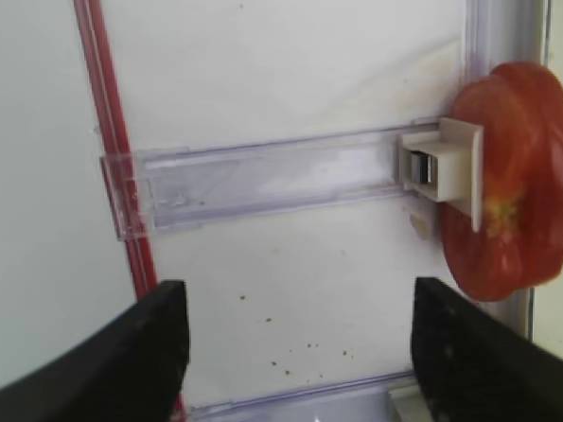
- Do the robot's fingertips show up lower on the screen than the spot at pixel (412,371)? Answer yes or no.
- No.
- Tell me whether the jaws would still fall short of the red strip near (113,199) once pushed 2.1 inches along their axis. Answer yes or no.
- Yes.
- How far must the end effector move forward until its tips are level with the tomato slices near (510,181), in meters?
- 0.060 meters.
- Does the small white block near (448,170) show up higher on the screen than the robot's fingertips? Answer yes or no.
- Yes.
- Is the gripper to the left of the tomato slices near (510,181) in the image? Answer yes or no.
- Yes.
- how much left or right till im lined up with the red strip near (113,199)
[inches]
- 3.3 inches left.
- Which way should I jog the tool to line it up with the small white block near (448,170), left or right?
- Right.
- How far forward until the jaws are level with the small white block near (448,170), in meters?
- 0.070 meters.
